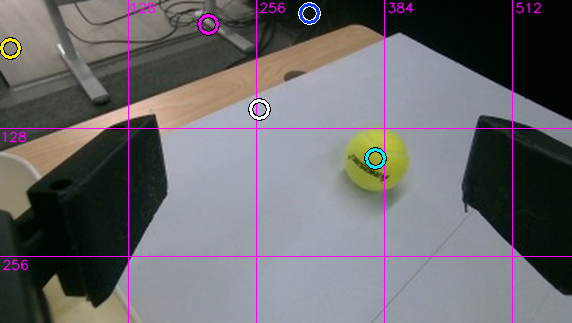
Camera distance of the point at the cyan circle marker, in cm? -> 33.4 cm
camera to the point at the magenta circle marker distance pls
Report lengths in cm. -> 201.6 cm
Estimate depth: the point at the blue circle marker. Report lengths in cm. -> 179.8 cm
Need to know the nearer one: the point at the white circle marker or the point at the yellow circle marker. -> The point at the white circle marker
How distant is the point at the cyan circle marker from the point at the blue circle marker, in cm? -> 165.9 cm
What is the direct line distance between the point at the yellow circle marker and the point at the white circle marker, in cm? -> 187.7 cm
